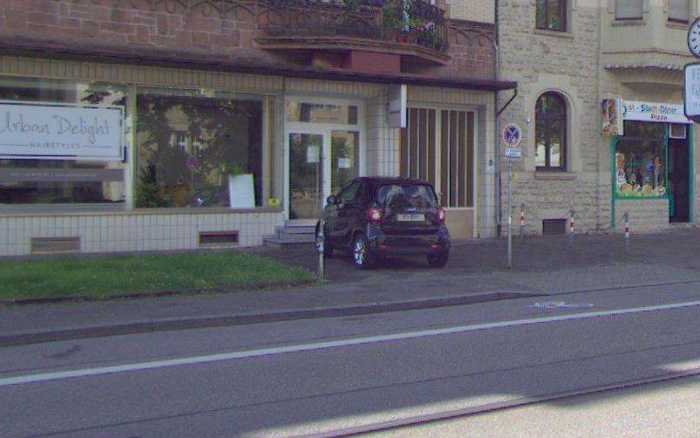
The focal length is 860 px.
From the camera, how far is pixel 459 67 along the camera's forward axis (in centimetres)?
2039

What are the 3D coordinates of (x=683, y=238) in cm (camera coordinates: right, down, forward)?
(783, 47, 1931)

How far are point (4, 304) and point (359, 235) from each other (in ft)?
18.9

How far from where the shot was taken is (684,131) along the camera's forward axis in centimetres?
2361

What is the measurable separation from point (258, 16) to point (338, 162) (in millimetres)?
4751

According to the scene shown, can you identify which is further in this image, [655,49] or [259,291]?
[655,49]

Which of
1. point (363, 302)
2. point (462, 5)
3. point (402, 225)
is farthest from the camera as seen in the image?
point (462, 5)

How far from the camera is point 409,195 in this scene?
49.2 feet

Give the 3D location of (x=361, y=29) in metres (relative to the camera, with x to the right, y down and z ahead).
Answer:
(0.27, -4.06, 19.15)

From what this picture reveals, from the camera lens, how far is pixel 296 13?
729 inches

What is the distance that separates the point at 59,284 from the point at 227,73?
24.6 feet

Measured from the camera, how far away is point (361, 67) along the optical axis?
59.7 feet

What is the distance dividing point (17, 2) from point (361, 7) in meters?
6.84

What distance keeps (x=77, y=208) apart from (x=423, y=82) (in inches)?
310

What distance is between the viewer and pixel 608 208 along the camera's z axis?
22437mm

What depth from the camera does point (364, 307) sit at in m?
11.3

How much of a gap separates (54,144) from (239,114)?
25.3 ft

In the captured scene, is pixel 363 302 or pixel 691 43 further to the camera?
pixel 691 43

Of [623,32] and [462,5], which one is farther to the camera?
[623,32]

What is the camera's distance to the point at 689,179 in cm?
2379

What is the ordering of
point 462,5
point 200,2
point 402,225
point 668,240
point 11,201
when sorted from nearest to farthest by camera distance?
point 402,225, point 11,201, point 200,2, point 668,240, point 462,5

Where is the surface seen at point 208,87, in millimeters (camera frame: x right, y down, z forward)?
(-2897, -2667, 18548)

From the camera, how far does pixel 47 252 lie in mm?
14329
